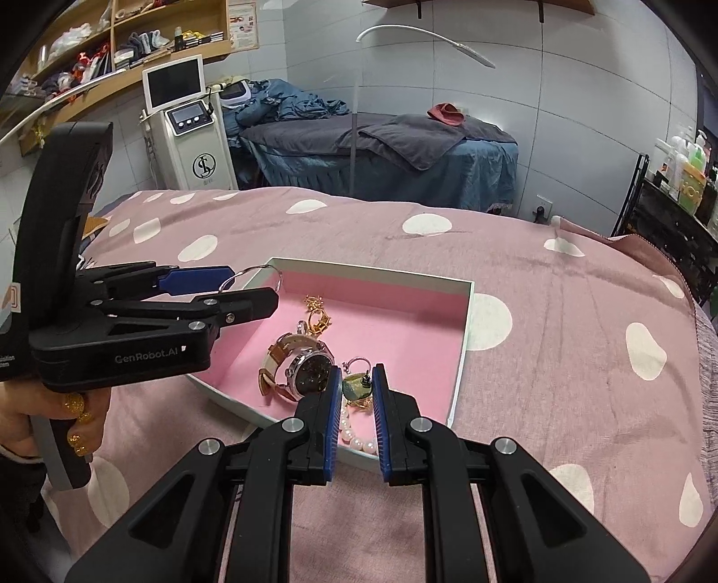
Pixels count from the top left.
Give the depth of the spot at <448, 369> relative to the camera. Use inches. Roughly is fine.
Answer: The picture puts the spot at <448, 369> at a depth of 8 inches.
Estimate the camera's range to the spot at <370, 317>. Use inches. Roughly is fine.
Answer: The range from the camera to the spot at <370, 317> is 10 inches.
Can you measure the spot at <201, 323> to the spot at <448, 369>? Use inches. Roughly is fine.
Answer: In the real scene, the spot at <201, 323> and the spot at <448, 369> are separated by 7 inches, point to point.
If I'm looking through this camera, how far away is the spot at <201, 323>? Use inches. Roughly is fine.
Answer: Relative to the camera, the spot at <201, 323> sits at a depth of 4 inches.
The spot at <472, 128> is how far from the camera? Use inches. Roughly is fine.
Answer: Relative to the camera, the spot at <472, 128> sits at a depth of 29 inches.
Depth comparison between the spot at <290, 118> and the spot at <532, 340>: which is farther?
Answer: As for the spot at <290, 118> and the spot at <532, 340>, the farther away is the spot at <290, 118>.
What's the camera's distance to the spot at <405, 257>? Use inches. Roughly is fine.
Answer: The spot at <405, 257> lies at roughly 12 inches from the camera.
